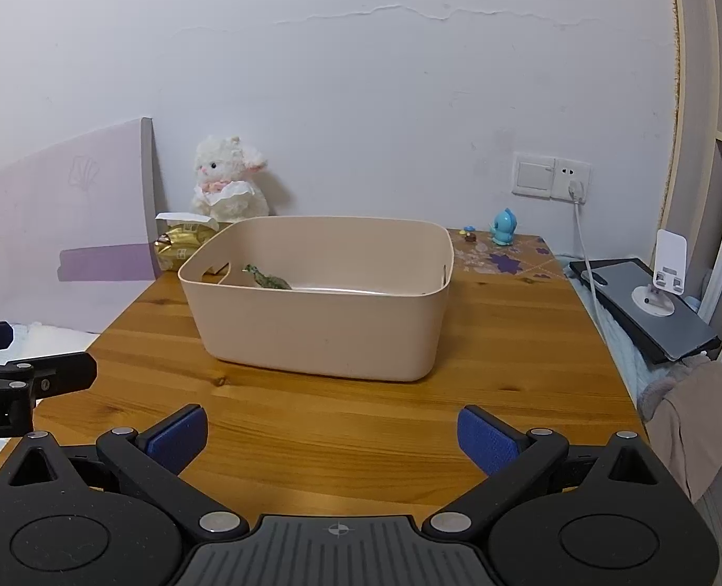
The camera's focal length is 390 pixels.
**Question:** What's the depth to the spot at pixel 298,456? Tell me briefly.
**Answer:** About 32.9 cm from the camera.

**Question:** Camera-to-spot at pixel 618,175 range? Tell me briefly.
**Answer:** Depth: 68.2 cm.

**Question:** Say the depth of the spot at pixel 153,407. Tell me briefly.
**Answer:** Around 37.9 cm.

